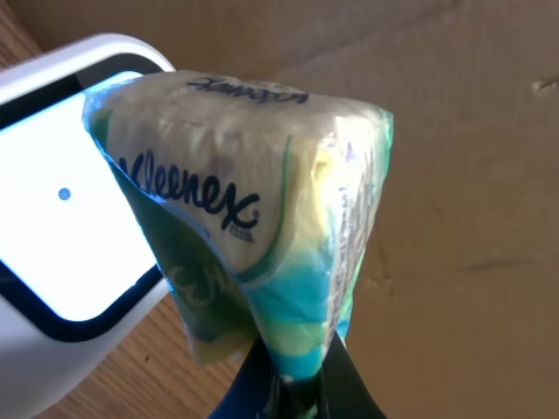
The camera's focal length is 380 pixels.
Q1. Estimate the camera's range to point (4, 179). Tell me briefly.
A1. The estimated depth of point (4, 179) from the camera is 4.3 inches.

Q2. Work out how far point (454, 281) is from point (46, 277). Tell me briefly.
A2. Point (46, 277) lies at a distance from point (454, 281) of about 8.2 inches.

Q3. I'd like the distance from the camera to point (99, 289). Tell me briefly.
A3. The z-distance from the camera to point (99, 289) is 4.9 inches.

